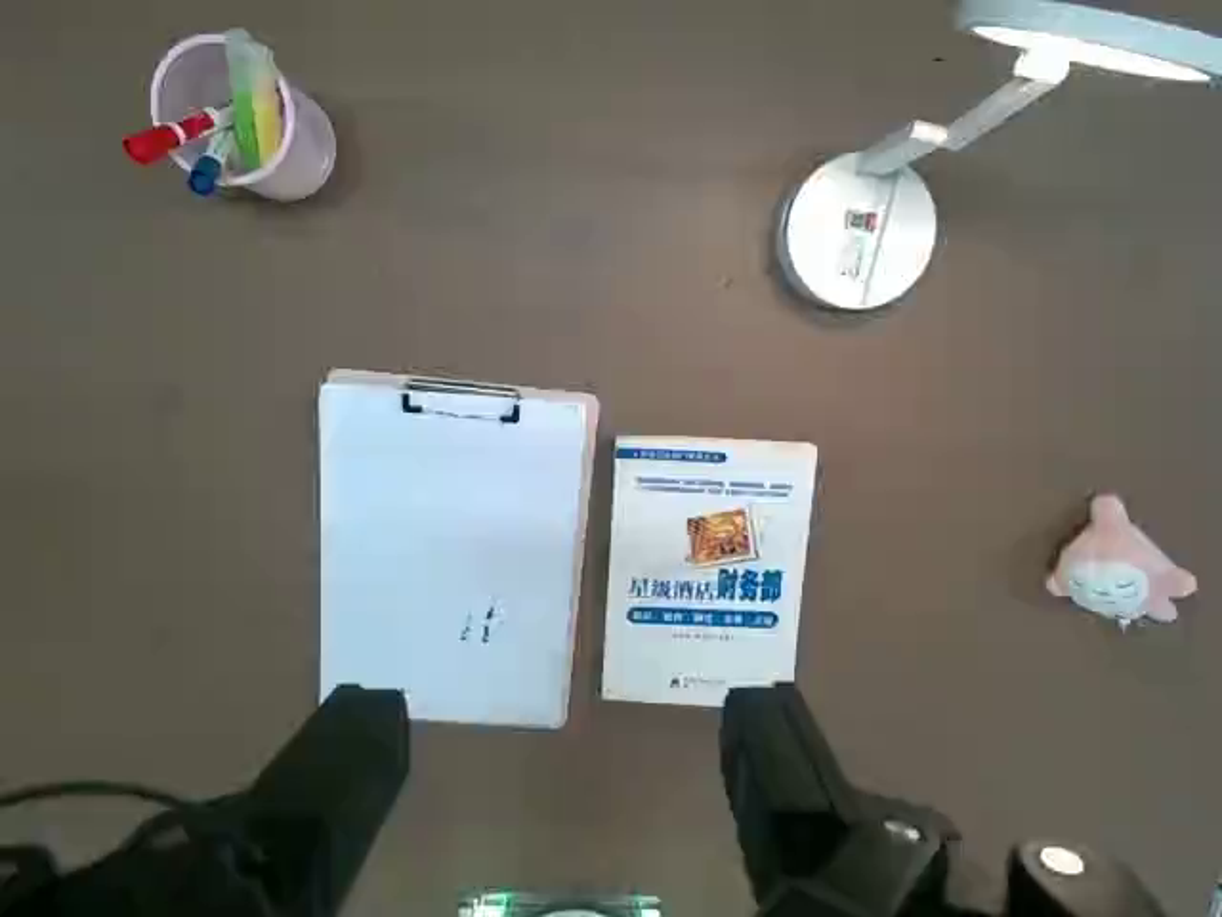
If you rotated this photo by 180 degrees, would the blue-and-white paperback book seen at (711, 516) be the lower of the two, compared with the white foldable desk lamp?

No

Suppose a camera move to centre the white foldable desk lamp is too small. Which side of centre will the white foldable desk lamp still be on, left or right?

Right

